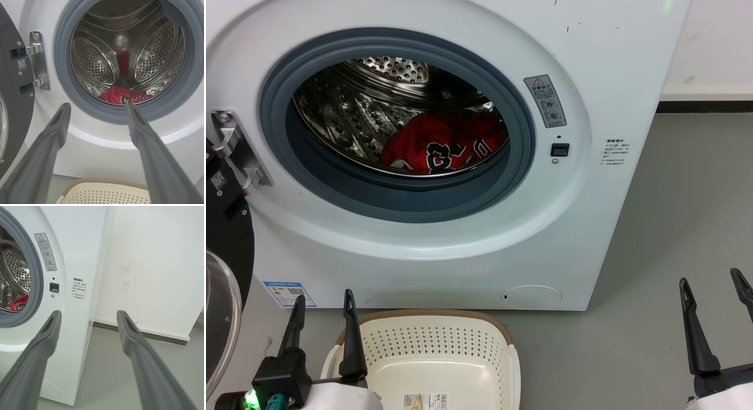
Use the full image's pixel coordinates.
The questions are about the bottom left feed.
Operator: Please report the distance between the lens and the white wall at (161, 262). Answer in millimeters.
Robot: Roughly 832 millimeters.
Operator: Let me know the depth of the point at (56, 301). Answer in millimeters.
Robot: Estimated at 347 millimeters.
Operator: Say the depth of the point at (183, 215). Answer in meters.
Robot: About 0.721 meters from the camera.
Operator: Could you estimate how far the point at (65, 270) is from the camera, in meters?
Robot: Approximately 0.292 meters.
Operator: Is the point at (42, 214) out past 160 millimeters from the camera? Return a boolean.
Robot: true
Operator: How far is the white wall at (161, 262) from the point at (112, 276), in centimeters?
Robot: Around 28.8 centimeters, point to point.
